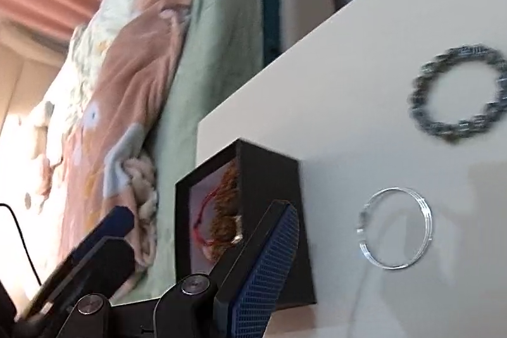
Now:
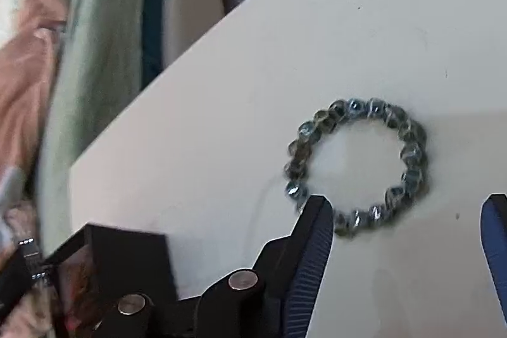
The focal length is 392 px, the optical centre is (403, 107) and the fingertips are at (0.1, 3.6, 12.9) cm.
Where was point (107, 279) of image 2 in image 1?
[249, 184]
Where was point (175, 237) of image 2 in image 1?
[306, 161]
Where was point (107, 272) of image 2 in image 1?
[250, 179]
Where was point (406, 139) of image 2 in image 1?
[500, 70]
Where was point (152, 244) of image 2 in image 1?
[288, 165]
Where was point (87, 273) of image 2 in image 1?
[233, 175]
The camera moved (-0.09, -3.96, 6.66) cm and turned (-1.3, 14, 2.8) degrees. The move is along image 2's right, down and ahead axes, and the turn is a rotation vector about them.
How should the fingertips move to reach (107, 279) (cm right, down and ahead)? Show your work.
Match in image 1: (249, 184)
Lens distortion: too large to triangulate
Depth by eye ≈ 14.7 cm
Right of the camera ≈ -15.6 cm
Down from the camera ≈ 9.1 cm
From the fingertips = (right, down, depth) − fingertips = (-15.6, 9.1, 14.7) − (0.1, 3.6, 12.9) = (-15.7, 5.5, 1.8) cm
Between the fingers? no
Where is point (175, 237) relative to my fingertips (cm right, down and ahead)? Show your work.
Match in image 1: (306, 161)
Lens distortion: too large to triangulate
Depth by eye ≈ 19.9 cm
Right of the camera ≈ -13.9 cm
Down from the camera ≈ 7.9 cm
From the fingertips = (right, down, depth) − fingertips = (-13.9, 7.9, 19.9) − (0.1, 3.6, 12.9) = (-14.0, 4.3, 7.0) cm
Between the fingers? no
